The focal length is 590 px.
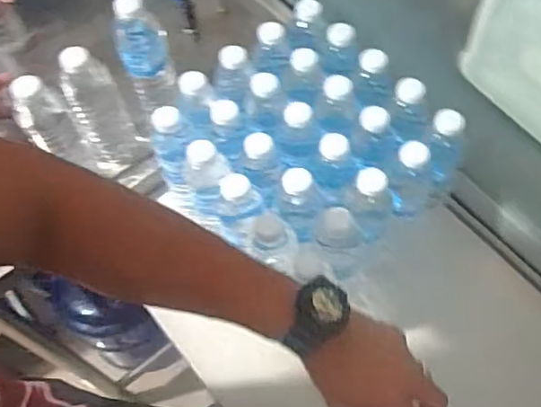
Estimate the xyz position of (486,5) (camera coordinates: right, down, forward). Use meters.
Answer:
(0.220, -0.201, 0.593)

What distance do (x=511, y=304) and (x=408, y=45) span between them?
0.390 metres

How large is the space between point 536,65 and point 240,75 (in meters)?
0.355

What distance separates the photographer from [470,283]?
0.785m

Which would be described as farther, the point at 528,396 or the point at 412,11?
the point at 412,11

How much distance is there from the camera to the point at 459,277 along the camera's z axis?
791 mm

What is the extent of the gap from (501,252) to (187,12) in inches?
23.19

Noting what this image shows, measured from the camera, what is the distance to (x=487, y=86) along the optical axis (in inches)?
25.57

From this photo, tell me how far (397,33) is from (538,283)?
0.404m

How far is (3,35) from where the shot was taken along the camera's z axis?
3.038ft

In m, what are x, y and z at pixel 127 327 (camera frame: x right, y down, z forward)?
(-0.313, 0.273, 1.334)

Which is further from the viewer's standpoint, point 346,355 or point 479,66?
point 479,66

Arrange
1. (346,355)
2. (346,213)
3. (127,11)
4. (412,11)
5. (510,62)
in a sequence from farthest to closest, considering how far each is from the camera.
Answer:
(412,11), (127,11), (346,213), (510,62), (346,355)

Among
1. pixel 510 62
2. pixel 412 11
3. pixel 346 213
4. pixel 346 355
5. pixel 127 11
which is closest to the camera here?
pixel 346 355

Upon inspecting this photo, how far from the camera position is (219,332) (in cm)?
143.8

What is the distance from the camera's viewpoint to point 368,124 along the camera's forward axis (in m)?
0.695

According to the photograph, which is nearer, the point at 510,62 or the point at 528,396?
the point at 510,62

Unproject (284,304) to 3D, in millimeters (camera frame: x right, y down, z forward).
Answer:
(13, 86, 508)

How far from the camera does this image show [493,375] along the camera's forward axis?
743mm

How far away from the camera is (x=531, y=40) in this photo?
57.6cm

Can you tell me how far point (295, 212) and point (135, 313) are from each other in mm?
735

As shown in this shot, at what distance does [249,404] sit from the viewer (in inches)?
29.58

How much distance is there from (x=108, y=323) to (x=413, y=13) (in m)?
0.918
